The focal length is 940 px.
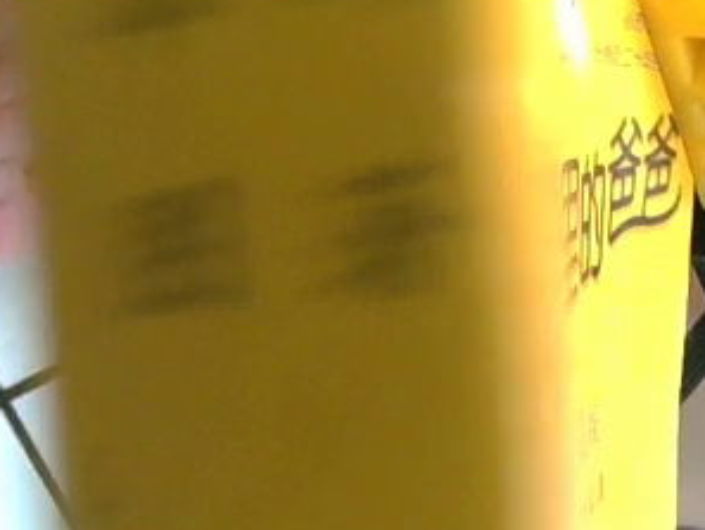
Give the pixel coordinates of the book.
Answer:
(286,269)

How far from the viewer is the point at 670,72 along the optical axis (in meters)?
0.130

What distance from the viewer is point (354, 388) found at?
4.5 centimetres

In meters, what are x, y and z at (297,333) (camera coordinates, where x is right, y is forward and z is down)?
(-0.002, 0.045, 0.003)

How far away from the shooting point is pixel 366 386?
0.147 ft

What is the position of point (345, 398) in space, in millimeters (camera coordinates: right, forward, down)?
(0, 45, 6)

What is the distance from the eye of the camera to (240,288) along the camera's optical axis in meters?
0.045

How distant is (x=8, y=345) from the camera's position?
292 millimetres

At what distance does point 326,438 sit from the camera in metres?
0.045

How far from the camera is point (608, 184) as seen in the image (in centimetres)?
12.1

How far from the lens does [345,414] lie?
0.045m
